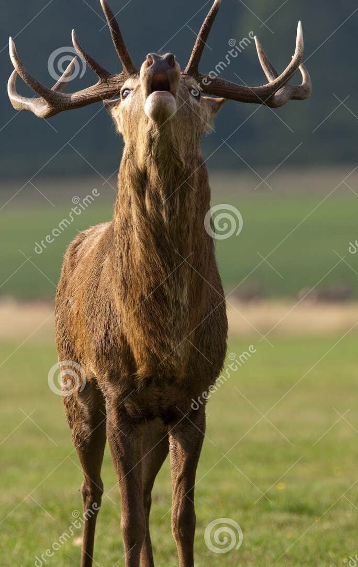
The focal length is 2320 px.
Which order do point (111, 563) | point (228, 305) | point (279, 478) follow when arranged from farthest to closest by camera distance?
point (228, 305) → point (279, 478) → point (111, 563)

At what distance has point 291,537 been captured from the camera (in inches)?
842

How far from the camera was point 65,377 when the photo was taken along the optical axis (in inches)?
629

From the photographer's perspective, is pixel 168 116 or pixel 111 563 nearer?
pixel 168 116

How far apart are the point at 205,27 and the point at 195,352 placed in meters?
1.85

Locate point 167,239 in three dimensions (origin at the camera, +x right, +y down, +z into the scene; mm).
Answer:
(-65, -243, 12895)

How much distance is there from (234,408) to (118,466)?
91.9 feet

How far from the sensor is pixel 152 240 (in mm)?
12925

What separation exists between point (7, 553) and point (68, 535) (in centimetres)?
187

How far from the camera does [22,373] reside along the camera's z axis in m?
51.2

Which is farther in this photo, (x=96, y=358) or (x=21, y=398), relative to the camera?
(x=21, y=398)

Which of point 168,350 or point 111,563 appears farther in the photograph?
point 111,563

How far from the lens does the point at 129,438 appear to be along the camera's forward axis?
13.4 metres

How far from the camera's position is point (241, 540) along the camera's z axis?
20.8 m

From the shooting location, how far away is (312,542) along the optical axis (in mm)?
20789

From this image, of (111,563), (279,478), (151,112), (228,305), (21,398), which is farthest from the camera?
(228,305)

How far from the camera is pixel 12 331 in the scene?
61088 mm

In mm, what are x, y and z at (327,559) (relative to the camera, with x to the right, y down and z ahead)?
(1249, 2323, 19539)

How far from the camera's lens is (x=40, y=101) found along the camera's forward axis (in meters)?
15.2

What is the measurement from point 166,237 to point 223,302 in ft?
4.59

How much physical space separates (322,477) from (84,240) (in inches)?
501

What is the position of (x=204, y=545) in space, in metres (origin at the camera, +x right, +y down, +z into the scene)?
(0.24, 2.38, 21.04)

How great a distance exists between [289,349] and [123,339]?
43581mm
